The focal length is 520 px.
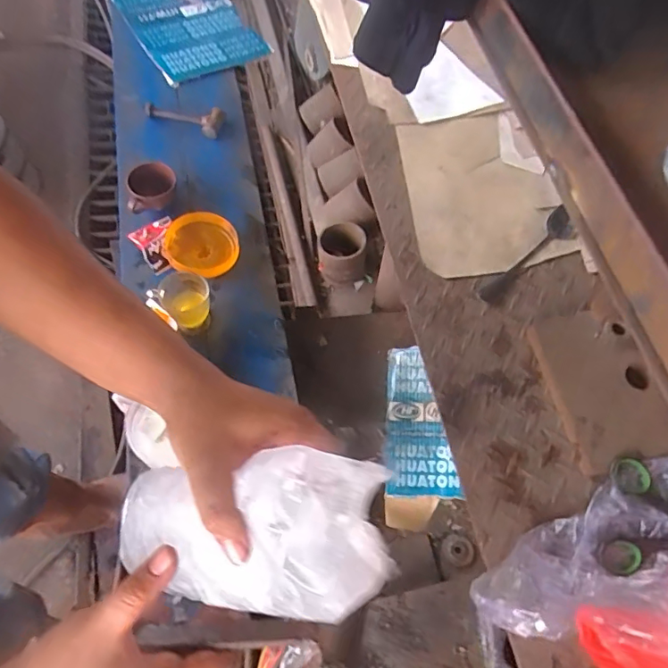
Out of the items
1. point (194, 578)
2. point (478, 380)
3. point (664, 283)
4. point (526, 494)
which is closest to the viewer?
point (664, 283)

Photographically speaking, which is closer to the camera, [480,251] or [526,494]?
[526,494]

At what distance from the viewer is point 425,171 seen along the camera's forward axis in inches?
25.10

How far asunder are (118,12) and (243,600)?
4.853ft

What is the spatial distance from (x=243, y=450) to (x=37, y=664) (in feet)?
0.587

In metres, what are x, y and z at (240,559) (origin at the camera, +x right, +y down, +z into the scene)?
(-0.054, 0.130, 0.302)

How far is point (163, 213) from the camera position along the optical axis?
3.258 feet

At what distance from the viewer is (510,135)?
649 millimetres

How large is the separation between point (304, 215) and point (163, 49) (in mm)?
624

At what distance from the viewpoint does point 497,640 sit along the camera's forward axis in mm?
741

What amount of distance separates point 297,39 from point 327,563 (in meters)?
2.392

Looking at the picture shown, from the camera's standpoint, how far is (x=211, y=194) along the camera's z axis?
3.396 ft

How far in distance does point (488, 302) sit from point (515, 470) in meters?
0.180

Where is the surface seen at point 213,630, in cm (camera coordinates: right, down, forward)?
(-8.2, 20.4, 35.8)

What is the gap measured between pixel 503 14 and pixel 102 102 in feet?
6.508

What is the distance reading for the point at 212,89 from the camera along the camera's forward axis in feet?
4.063

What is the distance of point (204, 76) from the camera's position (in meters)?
1.239

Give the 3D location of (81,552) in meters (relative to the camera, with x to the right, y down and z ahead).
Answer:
(-0.564, 0.488, 1.166)

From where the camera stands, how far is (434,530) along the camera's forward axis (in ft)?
4.105

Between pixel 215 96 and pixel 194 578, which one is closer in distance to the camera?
pixel 194 578

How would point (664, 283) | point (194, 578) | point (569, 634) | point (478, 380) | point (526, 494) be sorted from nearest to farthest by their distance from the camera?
point (664, 283) < point (194, 578) < point (569, 634) < point (526, 494) < point (478, 380)

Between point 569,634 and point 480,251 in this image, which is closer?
point 569,634

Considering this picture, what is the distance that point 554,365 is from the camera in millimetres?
519
